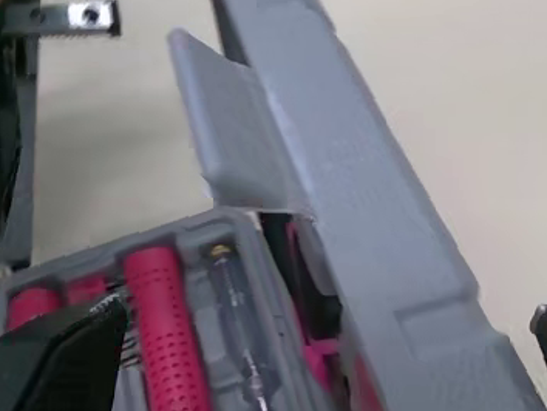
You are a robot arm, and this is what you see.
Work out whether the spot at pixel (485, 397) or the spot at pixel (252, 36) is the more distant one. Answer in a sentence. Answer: Ranking the spot at pixel (485, 397) and the spot at pixel (252, 36) by depth, the farther comes out as the spot at pixel (252, 36).
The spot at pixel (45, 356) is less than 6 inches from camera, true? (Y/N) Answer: Y.
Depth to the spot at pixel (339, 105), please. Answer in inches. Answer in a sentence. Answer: The distance from the camera to the spot at pixel (339, 105) comes out to 4.9 inches.
